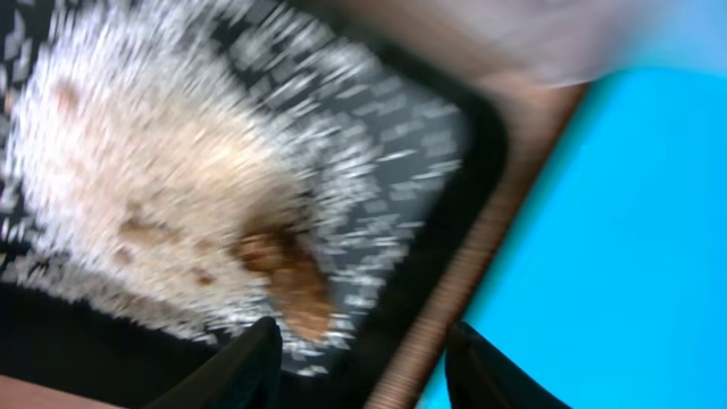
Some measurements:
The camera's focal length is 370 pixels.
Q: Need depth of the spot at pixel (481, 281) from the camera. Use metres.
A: 0.205 m
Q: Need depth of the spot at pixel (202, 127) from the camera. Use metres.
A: 0.161 m
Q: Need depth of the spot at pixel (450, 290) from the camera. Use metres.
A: 0.204 m
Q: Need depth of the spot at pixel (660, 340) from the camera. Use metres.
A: 0.231 m
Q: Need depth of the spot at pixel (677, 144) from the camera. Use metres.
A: 0.191 m
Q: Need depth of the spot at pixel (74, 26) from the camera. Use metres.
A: 0.145 m
